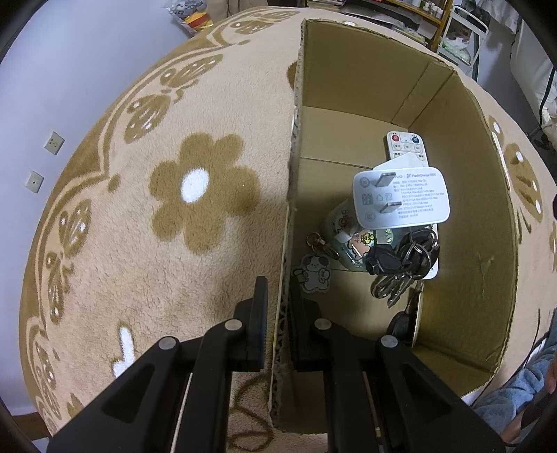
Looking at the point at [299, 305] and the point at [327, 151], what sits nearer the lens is the point at [299, 305].
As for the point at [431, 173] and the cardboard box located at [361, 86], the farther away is the cardboard box located at [361, 86].
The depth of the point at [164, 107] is 0.229 m.
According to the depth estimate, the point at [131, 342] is 0.156 m from the camera.
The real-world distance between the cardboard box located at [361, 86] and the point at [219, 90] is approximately 0.169 m.
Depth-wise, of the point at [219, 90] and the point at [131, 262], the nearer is the point at [131, 262].
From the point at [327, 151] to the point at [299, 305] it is 0.151 m.
